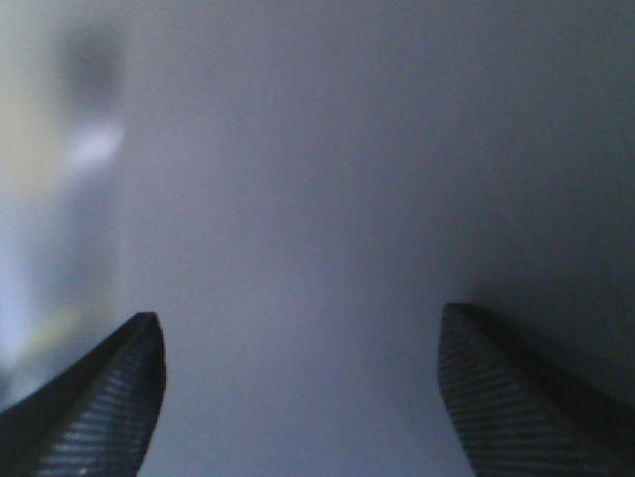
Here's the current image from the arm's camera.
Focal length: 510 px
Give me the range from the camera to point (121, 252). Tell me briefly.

The range from the camera to point (121, 252) is 21.0 cm.

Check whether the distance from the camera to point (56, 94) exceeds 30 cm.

No.

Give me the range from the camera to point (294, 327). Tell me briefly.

Measured from the camera, point (294, 327) is 15.3 cm away.

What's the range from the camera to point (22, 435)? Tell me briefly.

Point (22, 435) has a depth from the camera of 7.0 cm.

